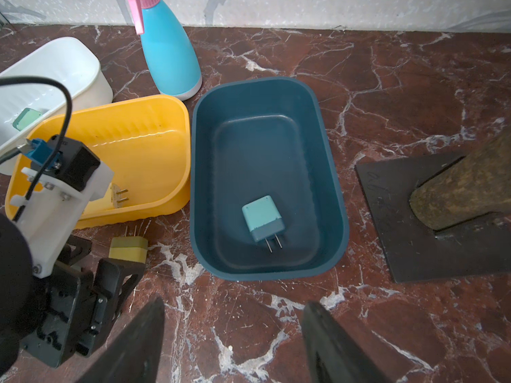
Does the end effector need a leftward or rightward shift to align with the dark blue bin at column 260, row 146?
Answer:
right
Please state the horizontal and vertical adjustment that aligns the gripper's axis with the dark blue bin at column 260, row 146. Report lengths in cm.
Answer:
4.2 cm right and 2.4 cm down
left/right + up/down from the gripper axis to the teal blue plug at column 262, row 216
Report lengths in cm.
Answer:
3.7 cm right and 7.4 cm down
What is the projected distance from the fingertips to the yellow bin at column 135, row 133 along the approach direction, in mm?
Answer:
311 mm
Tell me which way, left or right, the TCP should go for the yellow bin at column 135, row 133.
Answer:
left
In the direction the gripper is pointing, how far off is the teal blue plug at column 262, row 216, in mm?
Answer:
170 mm
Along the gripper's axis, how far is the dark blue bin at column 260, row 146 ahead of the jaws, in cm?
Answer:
27.3 cm
